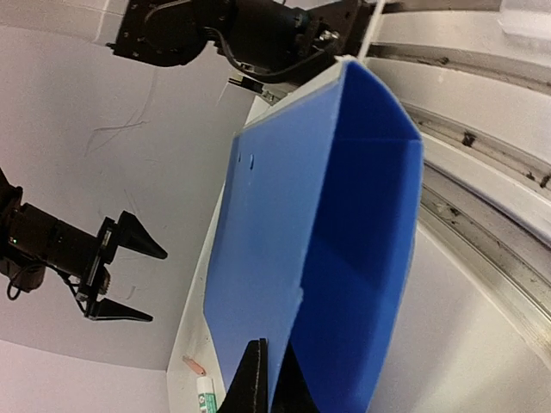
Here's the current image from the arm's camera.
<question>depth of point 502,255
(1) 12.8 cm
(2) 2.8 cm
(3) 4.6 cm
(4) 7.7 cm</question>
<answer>4</answer>
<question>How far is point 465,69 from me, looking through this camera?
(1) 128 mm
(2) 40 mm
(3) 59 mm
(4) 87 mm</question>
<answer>4</answer>
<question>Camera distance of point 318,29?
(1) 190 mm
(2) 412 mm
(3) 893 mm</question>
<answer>1</answer>
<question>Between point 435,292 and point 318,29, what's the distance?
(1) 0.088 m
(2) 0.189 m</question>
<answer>2</answer>
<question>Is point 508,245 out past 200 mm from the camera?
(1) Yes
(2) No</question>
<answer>2</answer>
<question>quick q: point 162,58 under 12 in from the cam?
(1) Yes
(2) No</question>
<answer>1</answer>
